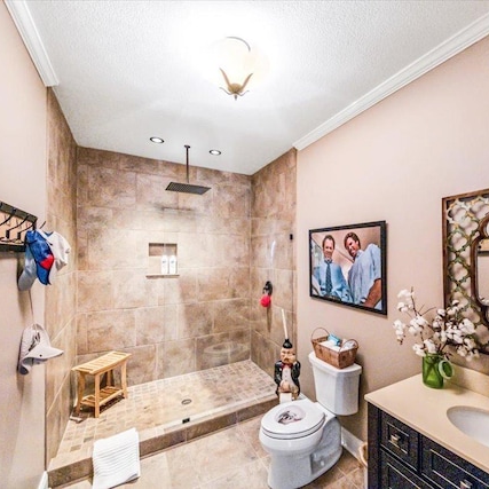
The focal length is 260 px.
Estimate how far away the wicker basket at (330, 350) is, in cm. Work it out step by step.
Opposite edges: (310, 340), (356, 357)
Physical span: about 35.2 cm
Span in the image = sqrt((356 - 310)^2 + (357 - 340)^2) = 49 px
Distance = focal length * physical span / span in the image = 260 * 35.2 / 49 = 186.8 cm
